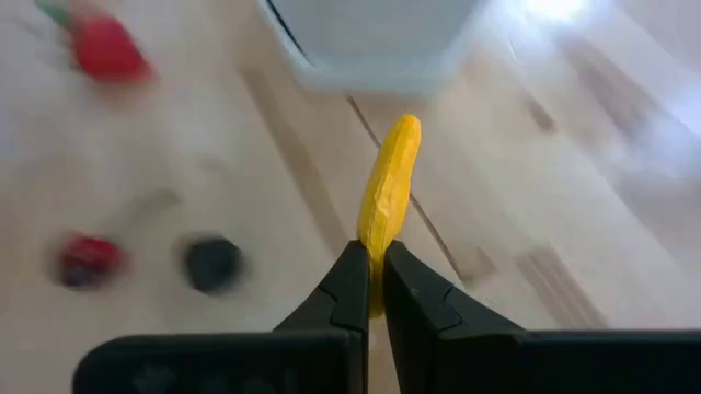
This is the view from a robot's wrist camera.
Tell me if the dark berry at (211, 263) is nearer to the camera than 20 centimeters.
Yes.
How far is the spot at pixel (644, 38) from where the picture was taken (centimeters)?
20.5
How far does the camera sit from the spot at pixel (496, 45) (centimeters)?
20.3
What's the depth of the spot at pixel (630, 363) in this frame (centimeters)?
3.7
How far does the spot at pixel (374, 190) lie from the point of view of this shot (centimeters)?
10.7
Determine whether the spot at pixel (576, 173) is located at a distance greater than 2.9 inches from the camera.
Yes.
